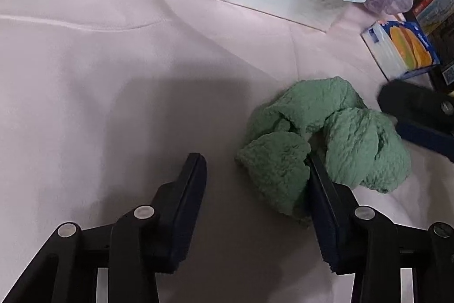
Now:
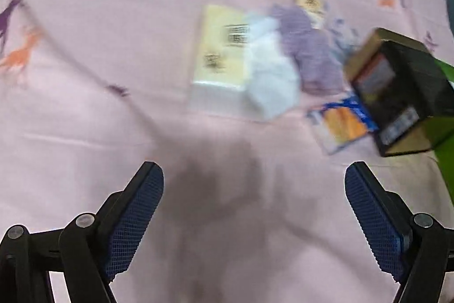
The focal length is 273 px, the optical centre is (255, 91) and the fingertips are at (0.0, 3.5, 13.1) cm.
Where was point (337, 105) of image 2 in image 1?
[401, 25]
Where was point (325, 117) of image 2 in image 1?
[389, 34]
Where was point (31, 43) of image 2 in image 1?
out of view
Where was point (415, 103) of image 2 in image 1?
out of view
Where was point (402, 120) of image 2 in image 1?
out of view
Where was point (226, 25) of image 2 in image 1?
out of view
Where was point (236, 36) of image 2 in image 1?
out of view
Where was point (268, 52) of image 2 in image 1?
out of view
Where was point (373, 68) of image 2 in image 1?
out of view
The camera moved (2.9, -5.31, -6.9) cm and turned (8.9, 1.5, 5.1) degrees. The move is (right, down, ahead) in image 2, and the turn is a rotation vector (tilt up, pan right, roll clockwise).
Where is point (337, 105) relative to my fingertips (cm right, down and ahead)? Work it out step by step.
Same point in image 1: (401, 25)
Lens distortion: too large to triangulate
Depth ≈ 30.1 cm
Right of the camera ≈ 9.4 cm
Down from the camera ≈ 1.5 cm
From the fingertips = (right, down, depth) − fingertips = (9.4, 1.5, 30.1) − (0.0, 3.5, 13.1) = (9.4, -2.0, 17.0) cm
Between the fingers? no
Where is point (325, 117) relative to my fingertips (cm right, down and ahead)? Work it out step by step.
Same point in image 1: (389, 34)
Lens distortion: too large to triangulate
Depth ≈ 28.3 cm
Right of the camera = (x − centre x) × depth / focal length = (325 − 255) × 28.3 / 273 = 7.3 cm
Down from the camera = (y − centre y) × depth / focal length = (117 − 91) × 28.3 / 273 = 2.7 cm
From the fingertips = (right, down, depth) − fingertips = (7.3, 2.7, 28.3) − (0.0, 3.5, 13.1) = (7.3, -0.8, 15.2) cm
Between the fingers? no
